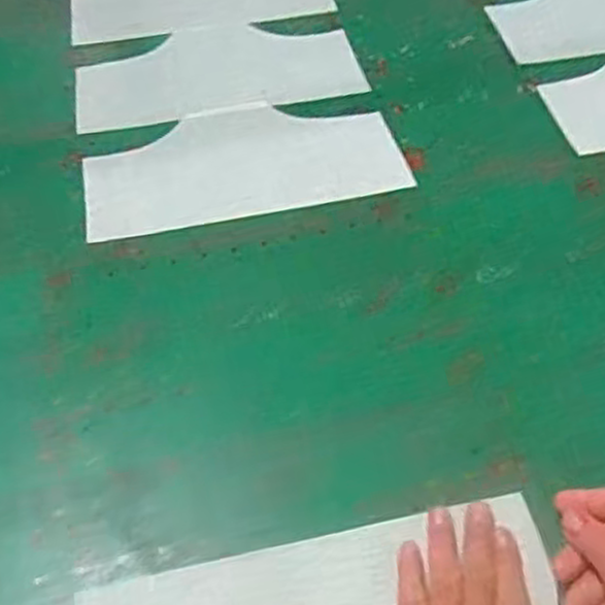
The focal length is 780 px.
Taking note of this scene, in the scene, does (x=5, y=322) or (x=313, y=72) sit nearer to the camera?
(x=5, y=322)

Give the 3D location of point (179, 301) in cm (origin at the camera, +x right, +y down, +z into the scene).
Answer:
(-11.4, -0.1, 72.7)

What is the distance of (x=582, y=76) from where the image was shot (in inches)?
35.51

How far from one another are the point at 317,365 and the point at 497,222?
0.801 ft

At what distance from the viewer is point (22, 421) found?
66.2 centimetres

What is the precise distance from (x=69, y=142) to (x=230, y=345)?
0.337m

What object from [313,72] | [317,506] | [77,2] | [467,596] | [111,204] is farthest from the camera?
[77,2]

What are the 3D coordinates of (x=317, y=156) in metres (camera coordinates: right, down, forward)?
(0.017, -0.157, 0.833)

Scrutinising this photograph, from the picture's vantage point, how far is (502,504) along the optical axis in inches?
22.91

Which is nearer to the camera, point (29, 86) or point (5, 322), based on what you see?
point (5, 322)

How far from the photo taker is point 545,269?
746 mm

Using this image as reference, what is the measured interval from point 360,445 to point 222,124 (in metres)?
0.412

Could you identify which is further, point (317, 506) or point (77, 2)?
point (77, 2)

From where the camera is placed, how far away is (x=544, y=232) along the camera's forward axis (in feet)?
2.522

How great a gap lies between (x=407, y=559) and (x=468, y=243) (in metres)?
0.324

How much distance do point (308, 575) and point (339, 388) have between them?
171 millimetres

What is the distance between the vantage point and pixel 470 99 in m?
0.886

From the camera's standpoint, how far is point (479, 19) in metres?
0.990

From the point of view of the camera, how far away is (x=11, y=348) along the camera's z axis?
70.0 cm

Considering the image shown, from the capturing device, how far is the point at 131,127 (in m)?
0.873

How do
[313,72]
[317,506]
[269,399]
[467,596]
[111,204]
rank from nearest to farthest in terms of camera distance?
[467,596] < [317,506] < [269,399] < [111,204] < [313,72]

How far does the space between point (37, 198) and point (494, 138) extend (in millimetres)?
490

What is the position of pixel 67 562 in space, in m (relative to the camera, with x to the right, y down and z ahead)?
(-0.172, 0.191, 0.580)
